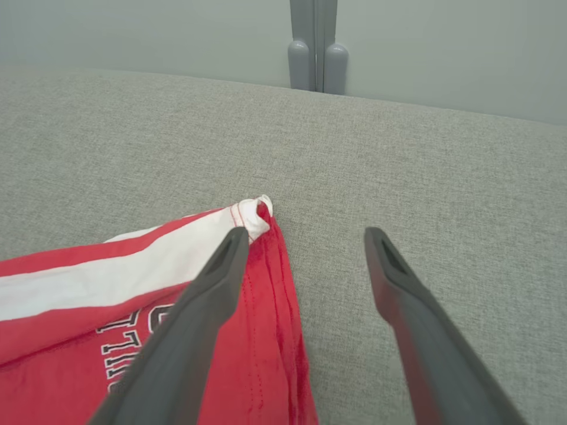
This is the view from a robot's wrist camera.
> Who's farther from the camera here, point 523,169 or point 329,407?
1. point 329,407 2. point 523,169
2.
> Who's farther from the camera here, point 287,247 or point 234,50?
1. point 234,50 2. point 287,247
1.
> Who's farther from the camera here, point 104,310 or point 416,76?
1. point 104,310 2. point 416,76
2.
> Tell me the distance from the viewpoint to point 36,381.
1. 29 centimeters 2. 95 centimeters 3. 16 centimeters 4. 52 centimeters
3.
> What distance separates point 523,169 from point 104,310?
1. 30 centimeters 2. 45 centimeters
1.
> How far is point 287,247 located from point 416,76?
1. 119 centimeters 2. 74 centimeters 3. 45 centimeters
3.
